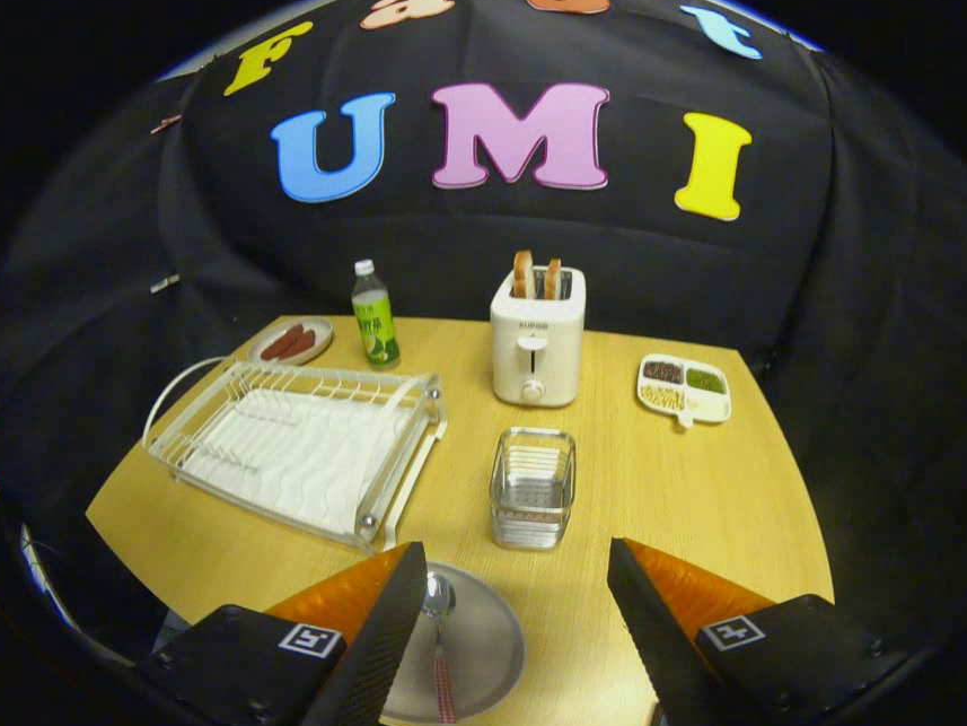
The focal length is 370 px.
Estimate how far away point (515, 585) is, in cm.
29.6
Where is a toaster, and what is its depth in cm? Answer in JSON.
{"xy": [537, 325], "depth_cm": 43.2}
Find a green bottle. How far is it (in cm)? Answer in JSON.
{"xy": [371, 295], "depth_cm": 51.3}
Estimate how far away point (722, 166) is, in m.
0.508
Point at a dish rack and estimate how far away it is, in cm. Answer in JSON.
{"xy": [301, 442], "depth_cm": 43.6}
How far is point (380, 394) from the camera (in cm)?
51.0
